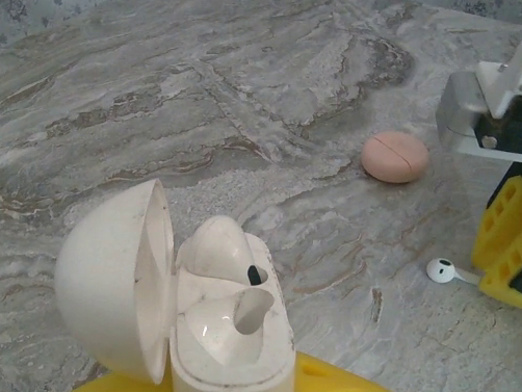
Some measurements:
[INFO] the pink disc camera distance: 12 inches
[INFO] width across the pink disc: 2 inches
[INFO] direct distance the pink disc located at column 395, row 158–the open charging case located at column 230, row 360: 11 inches
